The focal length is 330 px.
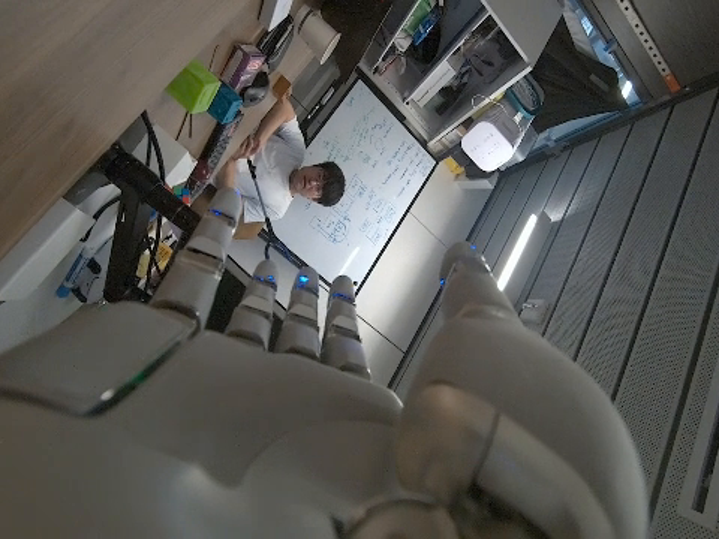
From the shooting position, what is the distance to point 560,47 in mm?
2112

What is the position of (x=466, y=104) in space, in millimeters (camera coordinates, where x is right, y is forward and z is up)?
(747, 2315, 1060)

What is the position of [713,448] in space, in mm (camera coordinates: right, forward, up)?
(1081, 981, -505)

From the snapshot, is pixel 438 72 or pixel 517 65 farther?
pixel 438 72

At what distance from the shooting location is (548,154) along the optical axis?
272.3 centimetres

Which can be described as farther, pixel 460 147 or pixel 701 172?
pixel 460 147

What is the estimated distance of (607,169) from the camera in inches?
80.70

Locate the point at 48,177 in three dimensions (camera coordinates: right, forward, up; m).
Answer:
(-0.348, 0.381, 0.095)

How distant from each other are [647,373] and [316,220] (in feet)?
5.684

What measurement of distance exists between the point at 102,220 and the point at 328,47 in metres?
0.675

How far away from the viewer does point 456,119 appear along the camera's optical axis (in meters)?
2.342

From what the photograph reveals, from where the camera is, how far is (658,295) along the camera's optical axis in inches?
53.61

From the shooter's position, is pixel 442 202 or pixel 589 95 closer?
pixel 589 95

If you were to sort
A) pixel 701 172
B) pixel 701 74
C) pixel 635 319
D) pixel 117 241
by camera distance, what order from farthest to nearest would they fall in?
pixel 701 74 → pixel 701 172 → pixel 635 319 → pixel 117 241

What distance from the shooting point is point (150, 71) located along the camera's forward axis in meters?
0.421

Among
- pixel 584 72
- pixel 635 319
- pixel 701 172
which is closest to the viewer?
pixel 635 319

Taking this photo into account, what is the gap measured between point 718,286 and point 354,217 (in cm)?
172.6

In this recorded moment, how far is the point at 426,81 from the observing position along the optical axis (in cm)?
231.5

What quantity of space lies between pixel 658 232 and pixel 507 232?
1048mm

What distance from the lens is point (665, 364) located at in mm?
1198

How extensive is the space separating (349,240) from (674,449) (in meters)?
1.720

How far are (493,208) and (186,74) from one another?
280.9 centimetres

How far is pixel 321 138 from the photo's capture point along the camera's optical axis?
7.045 feet
